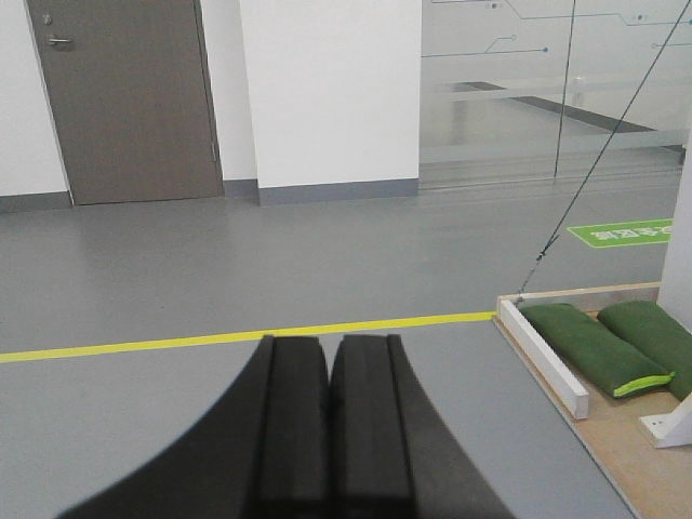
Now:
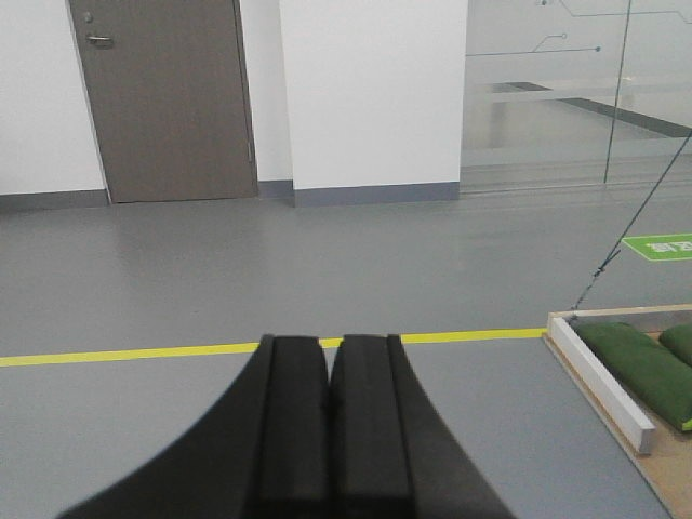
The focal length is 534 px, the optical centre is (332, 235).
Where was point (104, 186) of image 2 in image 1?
[66, 188]
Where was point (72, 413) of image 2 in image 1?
[42, 406]
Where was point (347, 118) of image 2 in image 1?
[309, 117]
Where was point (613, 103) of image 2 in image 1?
[561, 100]
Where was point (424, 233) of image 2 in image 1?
[385, 227]
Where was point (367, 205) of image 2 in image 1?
[330, 202]
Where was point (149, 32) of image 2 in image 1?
[110, 35]
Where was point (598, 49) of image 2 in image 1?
[546, 49]
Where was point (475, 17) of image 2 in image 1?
[429, 20]
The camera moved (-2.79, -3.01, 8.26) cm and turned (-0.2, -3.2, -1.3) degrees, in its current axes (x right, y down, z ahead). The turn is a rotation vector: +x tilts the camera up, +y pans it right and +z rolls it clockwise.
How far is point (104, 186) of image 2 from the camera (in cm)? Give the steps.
In image 1: (66, 188)
Lens distortion: small
With the camera's turn undone = (66, 188) rotated by (0.2, 3.2, 1.3) degrees = (103, 182)
Disparity in y = 182 − 186 = -4 px, too small to triangulate
Estimated depth ≈ 324.6 cm
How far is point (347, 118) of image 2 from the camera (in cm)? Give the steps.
In image 1: (309, 117)
Lens distortion: small
With the camera's turn undone = (309, 117) rotated by (0.2, 3.2, 1.3) degrees = (342, 115)
Disparity in x = 342 − 347 = -5 px, too small to triangulate
Estimated depth ≈ 291.2 cm
